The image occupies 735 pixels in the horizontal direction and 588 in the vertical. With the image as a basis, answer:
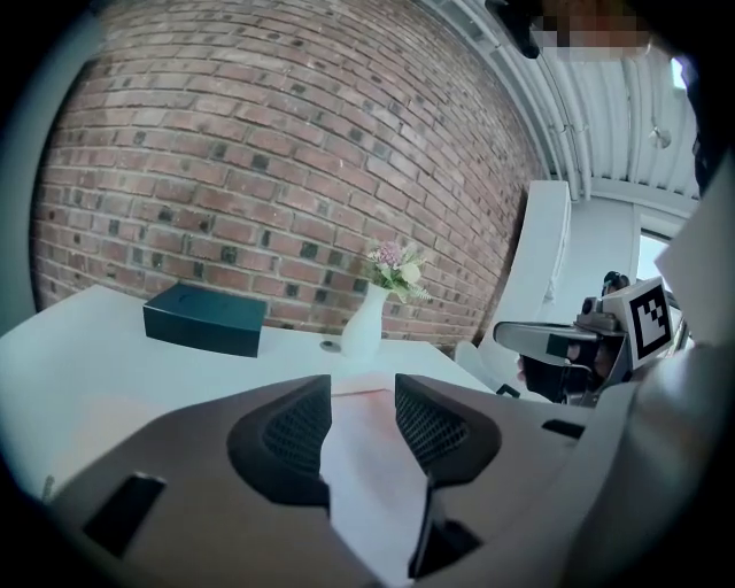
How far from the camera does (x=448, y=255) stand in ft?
2.346

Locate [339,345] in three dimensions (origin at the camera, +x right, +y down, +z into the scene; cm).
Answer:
(-8.1, 15.9, 49.7)

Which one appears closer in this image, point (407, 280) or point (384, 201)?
point (407, 280)

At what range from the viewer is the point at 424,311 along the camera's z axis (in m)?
0.750

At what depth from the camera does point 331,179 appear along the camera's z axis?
1.374 feet

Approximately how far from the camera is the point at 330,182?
1.375ft

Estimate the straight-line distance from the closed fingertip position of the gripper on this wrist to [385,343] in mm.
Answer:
533

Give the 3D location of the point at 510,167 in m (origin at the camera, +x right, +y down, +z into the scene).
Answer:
(0.927, -0.804, 0.787)

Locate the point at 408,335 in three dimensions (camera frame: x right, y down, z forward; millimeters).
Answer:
(184, 200, 749)

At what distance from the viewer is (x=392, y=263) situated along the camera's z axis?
0.374m

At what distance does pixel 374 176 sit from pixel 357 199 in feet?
0.309

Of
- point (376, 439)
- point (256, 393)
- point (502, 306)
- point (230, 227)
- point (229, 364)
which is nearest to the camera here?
point (256, 393)

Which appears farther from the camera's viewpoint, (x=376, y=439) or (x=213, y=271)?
(x=213, y=271)

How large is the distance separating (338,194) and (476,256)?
0.764 metres

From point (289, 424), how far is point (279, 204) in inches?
18.20

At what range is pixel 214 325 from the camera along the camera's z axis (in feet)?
0.860

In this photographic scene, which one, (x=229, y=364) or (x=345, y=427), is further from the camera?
(x=229, y=364)

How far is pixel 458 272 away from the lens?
78.8 centimetres

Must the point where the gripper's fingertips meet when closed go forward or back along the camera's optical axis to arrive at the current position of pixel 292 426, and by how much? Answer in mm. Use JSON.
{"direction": "back", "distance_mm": 44}

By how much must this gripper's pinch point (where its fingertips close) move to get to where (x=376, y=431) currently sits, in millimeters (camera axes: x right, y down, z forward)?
(7, 172, 125)

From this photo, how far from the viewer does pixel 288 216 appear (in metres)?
0.403

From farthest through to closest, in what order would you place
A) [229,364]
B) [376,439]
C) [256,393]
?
[229,364], [376,439], [256,393]

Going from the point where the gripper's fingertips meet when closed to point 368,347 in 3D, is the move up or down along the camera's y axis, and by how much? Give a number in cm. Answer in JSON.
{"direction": "down", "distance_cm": 9.5}

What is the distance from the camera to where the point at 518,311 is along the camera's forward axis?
869 mm

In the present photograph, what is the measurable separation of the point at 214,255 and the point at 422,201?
0.661 metres

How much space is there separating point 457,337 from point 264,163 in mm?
1198

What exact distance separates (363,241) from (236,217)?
0.354 meters
